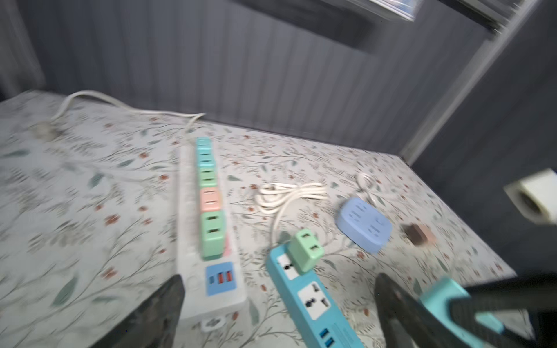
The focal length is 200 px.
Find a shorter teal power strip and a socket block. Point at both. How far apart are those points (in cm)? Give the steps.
Shorter teal power strip: pixel (325, 330), depth ≈ 23.1 cm
Socket block: pixel (304, 248), depth ≈ 25.2 cm
Difference in the image plane ≈ 8.7 cm
Depth difference = 25.2 - 23.1 = 2.1 cm
Straight-line distance = √(difference in the image plane² + depth difference²) = √(8.7² + 2.1²) = 8.9 cm
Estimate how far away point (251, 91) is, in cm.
58.0
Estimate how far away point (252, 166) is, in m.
0.473
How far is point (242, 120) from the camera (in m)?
0.629
